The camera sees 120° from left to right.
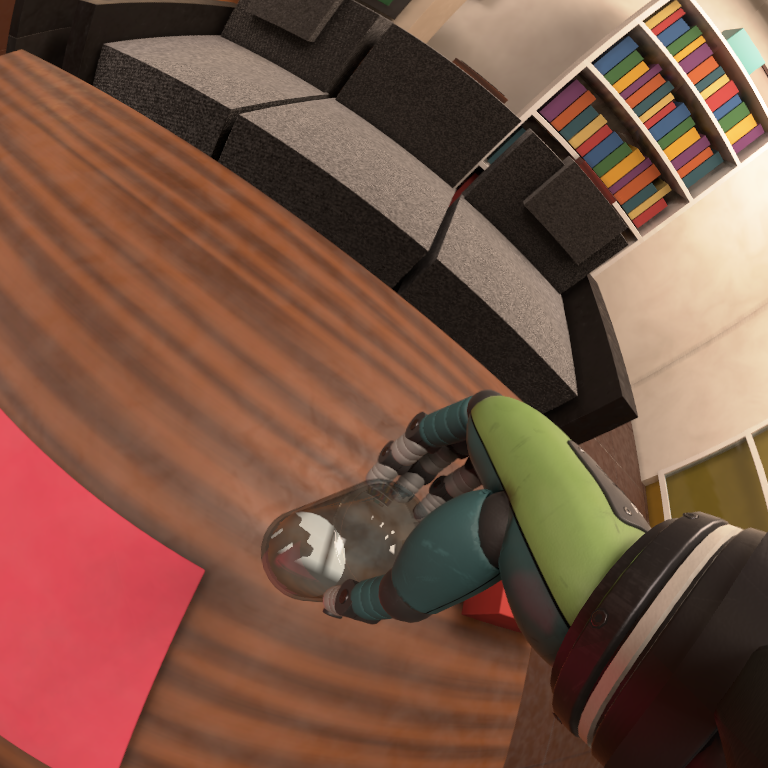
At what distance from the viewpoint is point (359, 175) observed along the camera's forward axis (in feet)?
3.013

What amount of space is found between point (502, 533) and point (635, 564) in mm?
39

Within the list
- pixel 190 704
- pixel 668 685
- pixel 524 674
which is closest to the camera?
pixel 668 685

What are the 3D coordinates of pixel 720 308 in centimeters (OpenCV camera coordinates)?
(279.8, -62.8, 209.2)

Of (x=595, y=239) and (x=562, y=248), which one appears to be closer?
(x=595, y=239)

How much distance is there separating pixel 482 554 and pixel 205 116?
1.170 metres

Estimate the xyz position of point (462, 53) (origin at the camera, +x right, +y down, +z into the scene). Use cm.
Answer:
(48.6, -204.4, 157.9)

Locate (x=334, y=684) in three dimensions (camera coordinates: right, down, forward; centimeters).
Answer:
(-4.6, 27.9, 25.8)

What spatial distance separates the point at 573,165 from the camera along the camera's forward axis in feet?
3.512

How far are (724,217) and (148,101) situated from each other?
3333mm

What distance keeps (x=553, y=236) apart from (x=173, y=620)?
159.0 centimetres

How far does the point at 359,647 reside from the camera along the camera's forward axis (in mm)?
291

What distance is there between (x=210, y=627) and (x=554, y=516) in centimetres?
29.3

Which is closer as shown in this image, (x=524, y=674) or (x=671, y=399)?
(x=524, y=674)

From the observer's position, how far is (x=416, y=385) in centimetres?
50.8

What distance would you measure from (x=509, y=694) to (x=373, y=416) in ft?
1.405

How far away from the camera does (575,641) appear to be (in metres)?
0.051

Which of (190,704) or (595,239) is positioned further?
(595,239)

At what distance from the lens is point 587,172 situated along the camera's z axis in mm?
1351

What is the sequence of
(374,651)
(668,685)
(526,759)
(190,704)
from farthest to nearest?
1. (526,759)
2. (374,651)
3. (190,704)
4. (668,685)

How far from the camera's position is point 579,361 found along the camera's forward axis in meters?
1.236

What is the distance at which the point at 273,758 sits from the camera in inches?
7.40

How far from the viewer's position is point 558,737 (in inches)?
32.77
